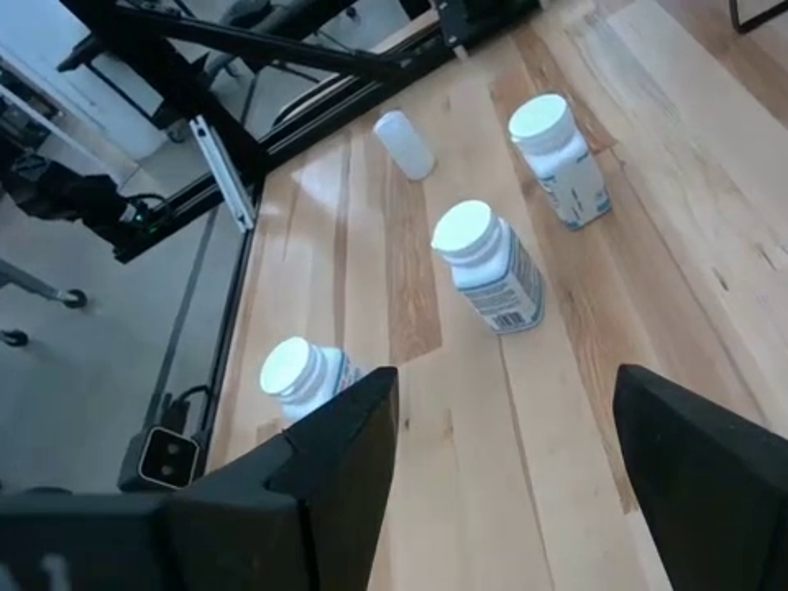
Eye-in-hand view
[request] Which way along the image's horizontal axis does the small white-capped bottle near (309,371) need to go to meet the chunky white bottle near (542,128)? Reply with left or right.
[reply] Right
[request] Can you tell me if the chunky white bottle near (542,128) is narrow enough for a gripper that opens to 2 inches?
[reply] Yes
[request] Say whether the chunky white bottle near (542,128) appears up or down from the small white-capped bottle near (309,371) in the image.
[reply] Up
